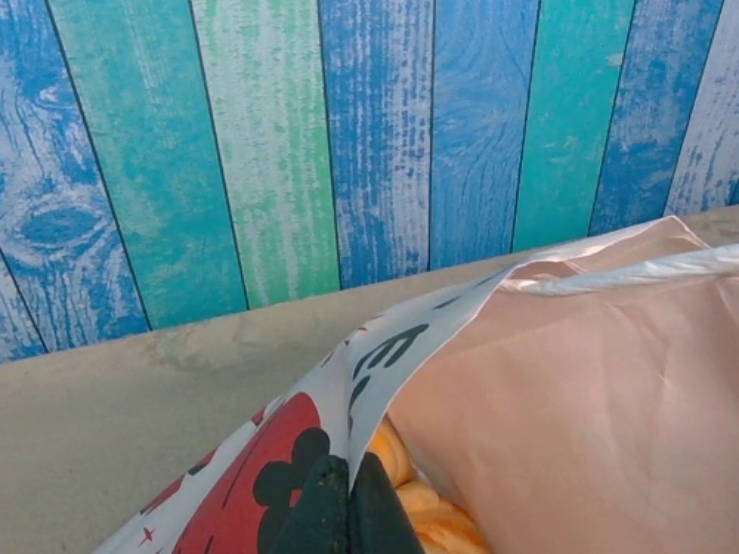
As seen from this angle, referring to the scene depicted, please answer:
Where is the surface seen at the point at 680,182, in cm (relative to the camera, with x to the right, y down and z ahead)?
(34.3, -10.4, 65.0)

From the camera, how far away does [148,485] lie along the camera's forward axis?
393 millimetres

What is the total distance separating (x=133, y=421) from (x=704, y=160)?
632 mm

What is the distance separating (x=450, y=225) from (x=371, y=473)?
20.31 inches

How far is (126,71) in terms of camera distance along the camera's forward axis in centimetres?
42.2

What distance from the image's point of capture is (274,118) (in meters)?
0.476

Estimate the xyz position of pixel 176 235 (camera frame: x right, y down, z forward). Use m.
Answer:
(-0.171, -0.037, 0.503)

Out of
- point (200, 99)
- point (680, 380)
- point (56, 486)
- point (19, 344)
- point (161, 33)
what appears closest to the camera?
point (680, 380)

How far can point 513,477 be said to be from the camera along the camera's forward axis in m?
0.216

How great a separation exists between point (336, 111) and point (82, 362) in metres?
0.310

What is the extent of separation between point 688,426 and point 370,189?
0.379 m

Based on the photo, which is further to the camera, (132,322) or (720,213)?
(720,213)

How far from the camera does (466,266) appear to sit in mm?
592

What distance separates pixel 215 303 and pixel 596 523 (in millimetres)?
415

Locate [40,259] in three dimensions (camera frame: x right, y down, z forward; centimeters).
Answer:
(-27.9, -1.5, 47.6)

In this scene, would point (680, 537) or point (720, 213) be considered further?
point (720, 213)

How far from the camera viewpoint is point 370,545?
0.064 meters

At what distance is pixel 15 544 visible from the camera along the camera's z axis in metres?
0.357

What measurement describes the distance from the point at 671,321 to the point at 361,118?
35.8 cm

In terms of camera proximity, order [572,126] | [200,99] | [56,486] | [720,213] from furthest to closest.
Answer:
1. [720,213]
2. [572,126]
3. [200,99]
4. [56,486]

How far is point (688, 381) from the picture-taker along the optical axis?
198 millimetres

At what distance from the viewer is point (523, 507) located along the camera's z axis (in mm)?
221

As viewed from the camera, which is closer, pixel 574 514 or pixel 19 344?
pixel 574 514
